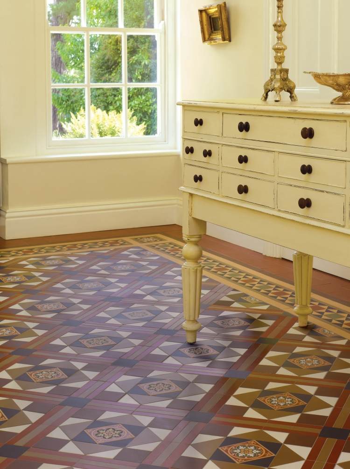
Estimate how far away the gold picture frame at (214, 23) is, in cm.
550.0
